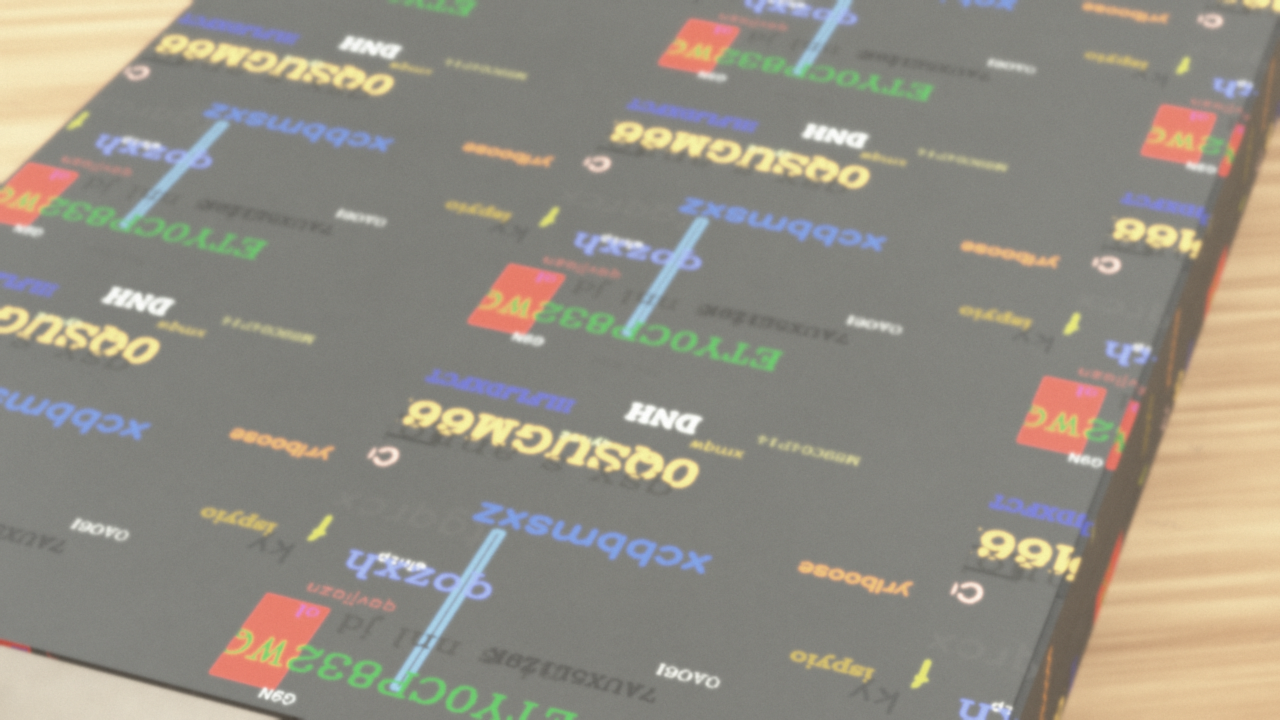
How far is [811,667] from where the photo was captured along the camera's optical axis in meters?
0.314

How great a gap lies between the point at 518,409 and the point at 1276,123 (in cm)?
16.6

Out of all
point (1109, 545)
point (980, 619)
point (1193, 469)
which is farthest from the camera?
point (1193, 469)

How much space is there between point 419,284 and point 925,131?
0.264ft

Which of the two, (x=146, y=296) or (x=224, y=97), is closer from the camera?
(x=146, y=296)

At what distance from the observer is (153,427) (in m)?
0.349

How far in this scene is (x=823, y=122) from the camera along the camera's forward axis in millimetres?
410

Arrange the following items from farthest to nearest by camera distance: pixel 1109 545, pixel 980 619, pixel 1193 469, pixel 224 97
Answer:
1. pixel 224 97
2. pixel 1193 469
3. pixel 1109 545
4. pixel 980 619

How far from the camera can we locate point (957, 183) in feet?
1.301

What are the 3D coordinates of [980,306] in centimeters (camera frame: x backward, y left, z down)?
(-37.2, -4.4, -0.7)

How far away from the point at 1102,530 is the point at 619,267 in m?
0.075

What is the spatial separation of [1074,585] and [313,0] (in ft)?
0.552

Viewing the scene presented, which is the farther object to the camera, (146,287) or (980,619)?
(146,287)

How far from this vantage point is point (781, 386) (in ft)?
1.170

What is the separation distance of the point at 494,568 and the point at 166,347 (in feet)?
0.202

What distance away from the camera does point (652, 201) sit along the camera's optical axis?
39.2 cm

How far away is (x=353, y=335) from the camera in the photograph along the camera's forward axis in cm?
36.5

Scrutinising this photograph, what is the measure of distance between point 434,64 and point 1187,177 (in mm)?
111

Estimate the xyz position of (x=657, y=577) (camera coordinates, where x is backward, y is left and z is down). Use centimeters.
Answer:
(-32.6, -0.2, 2.5)

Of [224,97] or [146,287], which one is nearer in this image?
[146,287]

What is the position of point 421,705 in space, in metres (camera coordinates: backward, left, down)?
(-0.308, 0.024, 0.037)

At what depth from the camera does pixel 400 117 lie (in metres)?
0.410

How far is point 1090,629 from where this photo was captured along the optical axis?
35.6 centimetres
